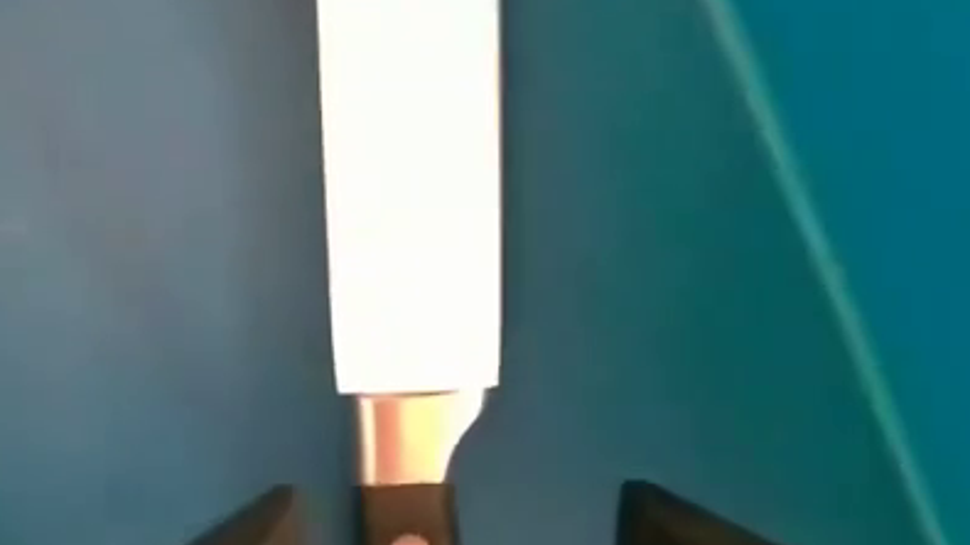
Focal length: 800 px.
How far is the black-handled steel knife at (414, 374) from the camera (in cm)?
11.5
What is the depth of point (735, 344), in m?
0.136
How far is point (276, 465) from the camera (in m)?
0.133
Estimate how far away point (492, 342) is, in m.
0.115
